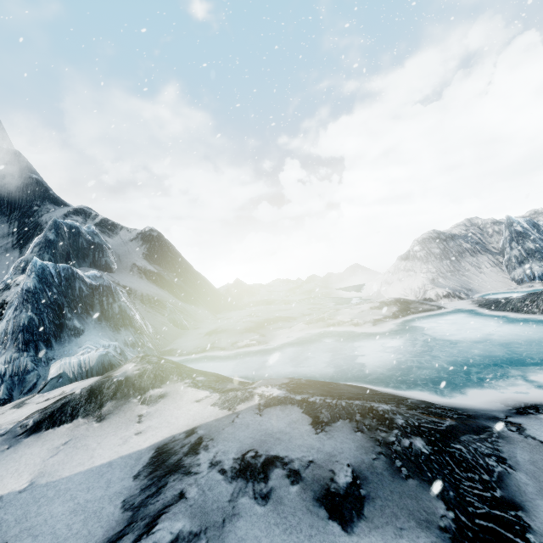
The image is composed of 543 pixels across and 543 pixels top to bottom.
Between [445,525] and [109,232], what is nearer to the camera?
[445,525]

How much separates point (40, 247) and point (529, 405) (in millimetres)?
26023

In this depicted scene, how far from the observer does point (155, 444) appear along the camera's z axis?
196 inches

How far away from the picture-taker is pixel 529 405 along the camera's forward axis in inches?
199

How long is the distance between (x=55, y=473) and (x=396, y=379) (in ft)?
26.1

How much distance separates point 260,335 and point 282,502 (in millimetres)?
11899

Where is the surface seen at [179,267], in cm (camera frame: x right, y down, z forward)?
(-934, -39, 2755)

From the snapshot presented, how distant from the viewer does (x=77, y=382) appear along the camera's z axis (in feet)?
30.1

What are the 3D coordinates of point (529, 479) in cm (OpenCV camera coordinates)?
(318, 257, 335)

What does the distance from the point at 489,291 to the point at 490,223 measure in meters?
10.3

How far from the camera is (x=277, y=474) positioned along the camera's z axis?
3506 mm

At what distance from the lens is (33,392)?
31.7 ft

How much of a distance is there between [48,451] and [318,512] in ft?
18.3

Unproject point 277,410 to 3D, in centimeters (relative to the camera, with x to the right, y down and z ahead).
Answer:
(10, 251, 491)

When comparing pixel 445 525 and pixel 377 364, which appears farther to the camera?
pixel 377 364

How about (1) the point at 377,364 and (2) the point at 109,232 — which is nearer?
(1) the point at 377,364

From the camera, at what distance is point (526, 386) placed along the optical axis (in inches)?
239

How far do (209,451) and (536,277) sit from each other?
905 inches

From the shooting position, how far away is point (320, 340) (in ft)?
43.1

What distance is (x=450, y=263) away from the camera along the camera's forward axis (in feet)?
69.2

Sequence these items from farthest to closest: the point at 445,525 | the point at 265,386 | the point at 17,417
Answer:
the point at 17,417, the point at 265,386, the point at 445,525

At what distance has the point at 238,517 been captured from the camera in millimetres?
3055

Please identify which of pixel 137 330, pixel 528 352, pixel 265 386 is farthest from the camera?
pixel 137 330
